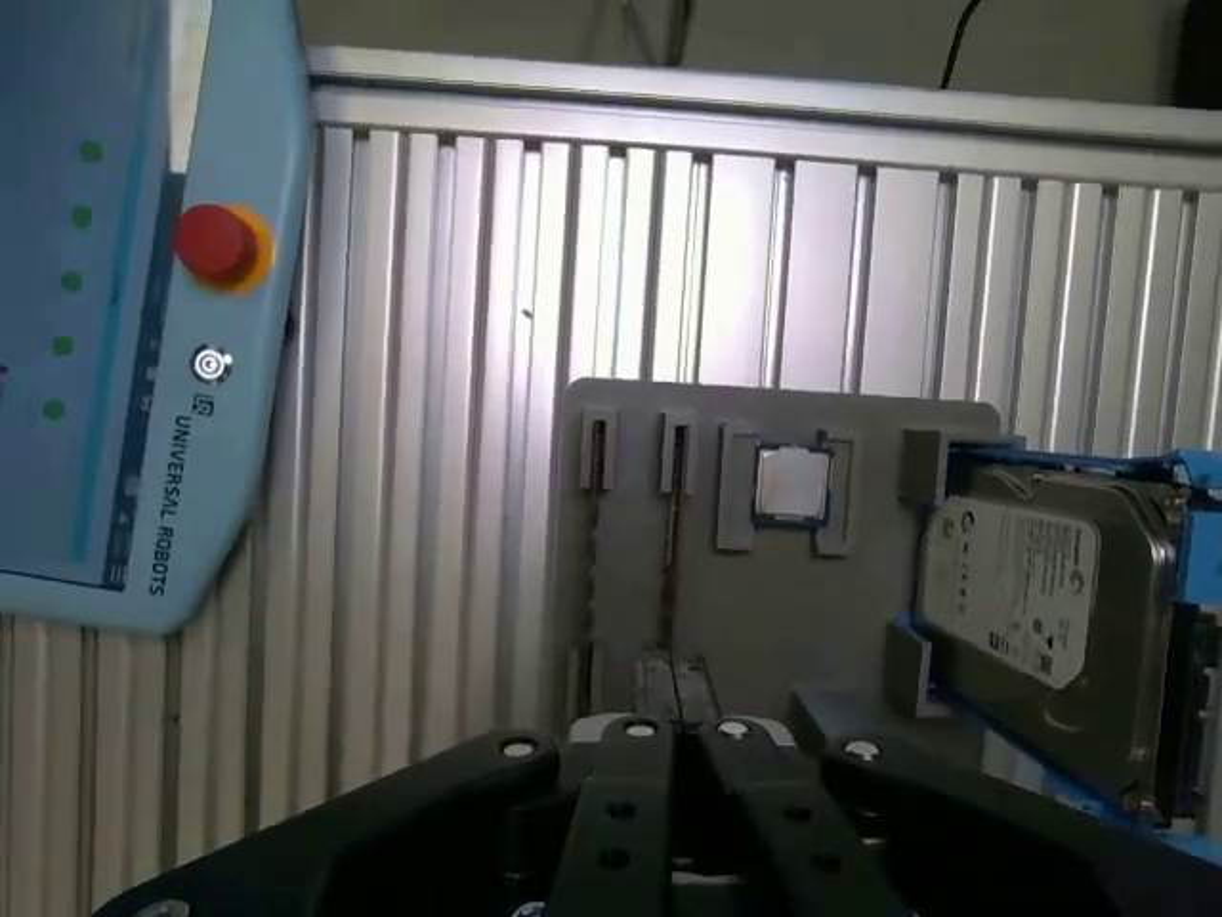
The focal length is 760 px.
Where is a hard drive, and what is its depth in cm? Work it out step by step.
Location: (1054, 621)
Opposite edges: (1049, 763), (1080, 473)
Apparent size = sqrt((1080 - 1049)^2 + (763 - 473)^2) = 292 px
True size ≈ 10.0 cm
Distance from the camera = focal length * true size / apparent size = 760 * 10.0 / 292 = 26.0 cm
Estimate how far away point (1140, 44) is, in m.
0.37
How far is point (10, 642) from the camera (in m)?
0.36
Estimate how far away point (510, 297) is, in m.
0.35
